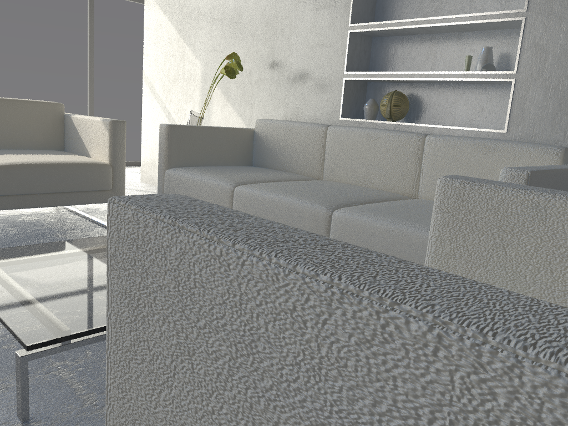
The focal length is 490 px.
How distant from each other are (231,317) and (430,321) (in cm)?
16

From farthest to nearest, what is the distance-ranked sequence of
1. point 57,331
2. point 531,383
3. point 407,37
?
point 407,37 → point 57,331 → point 531,383

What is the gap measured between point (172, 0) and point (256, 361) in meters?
4.01

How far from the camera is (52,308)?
1.18 meters

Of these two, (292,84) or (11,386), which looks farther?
(292,84)

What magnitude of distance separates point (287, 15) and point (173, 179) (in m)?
1.29

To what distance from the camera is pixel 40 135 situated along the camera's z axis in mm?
2879

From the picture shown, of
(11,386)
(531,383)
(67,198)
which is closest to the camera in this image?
(531,383)

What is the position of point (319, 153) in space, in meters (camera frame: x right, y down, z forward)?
(0.19, -0.31, 2.61)

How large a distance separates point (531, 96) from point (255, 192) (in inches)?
48.4

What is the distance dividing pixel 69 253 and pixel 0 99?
1586 millimetres

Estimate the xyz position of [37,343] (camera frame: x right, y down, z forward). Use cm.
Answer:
(-50, 27, 100)

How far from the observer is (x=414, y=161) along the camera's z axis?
2223mm

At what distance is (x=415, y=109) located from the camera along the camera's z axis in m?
2.69

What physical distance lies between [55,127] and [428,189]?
2.18 meters

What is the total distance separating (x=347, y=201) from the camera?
6.35 ft

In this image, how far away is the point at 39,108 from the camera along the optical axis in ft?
9.34

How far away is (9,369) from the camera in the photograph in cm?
125

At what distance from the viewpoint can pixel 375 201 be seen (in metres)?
2.03

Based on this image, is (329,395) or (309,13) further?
(309,13)

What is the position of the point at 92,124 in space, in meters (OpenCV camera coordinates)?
(-1.05, -0.49, 2.71)

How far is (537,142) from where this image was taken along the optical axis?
207 centimetres

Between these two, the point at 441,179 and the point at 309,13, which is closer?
the point at 441,179
